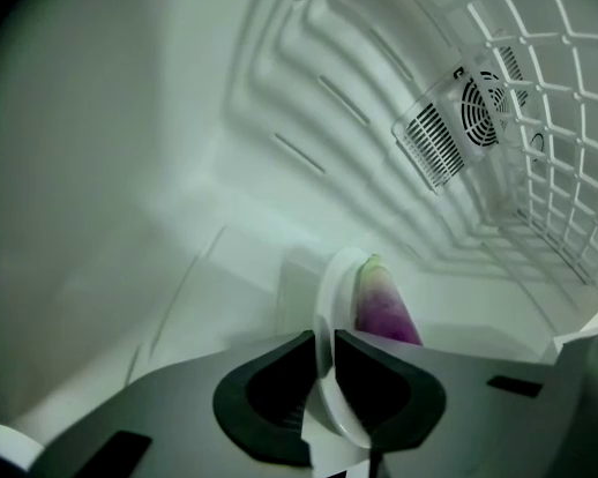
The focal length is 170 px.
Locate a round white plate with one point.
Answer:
(334, 293)

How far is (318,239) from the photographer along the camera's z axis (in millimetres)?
203

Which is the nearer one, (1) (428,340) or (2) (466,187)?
(2) (466,187)

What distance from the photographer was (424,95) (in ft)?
0.337

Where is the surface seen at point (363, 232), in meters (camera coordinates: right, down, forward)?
(0.076, -0.008, 0.199)

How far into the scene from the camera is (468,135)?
0.113 m

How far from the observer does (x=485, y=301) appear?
14.8 cm

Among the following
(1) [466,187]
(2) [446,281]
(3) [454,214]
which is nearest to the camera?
(1) [466,187]

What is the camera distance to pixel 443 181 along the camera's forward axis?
0.152m

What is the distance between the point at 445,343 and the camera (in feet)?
0.561

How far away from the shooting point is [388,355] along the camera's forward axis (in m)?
0.063

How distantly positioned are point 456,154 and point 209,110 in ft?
0.755

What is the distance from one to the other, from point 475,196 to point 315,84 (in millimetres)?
227

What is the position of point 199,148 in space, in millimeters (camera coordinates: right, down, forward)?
(-81, -72, 126)

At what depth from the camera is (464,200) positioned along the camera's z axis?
0.161m

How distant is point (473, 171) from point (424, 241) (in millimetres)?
113

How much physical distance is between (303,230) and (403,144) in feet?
0.440

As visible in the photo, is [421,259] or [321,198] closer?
[321,198]
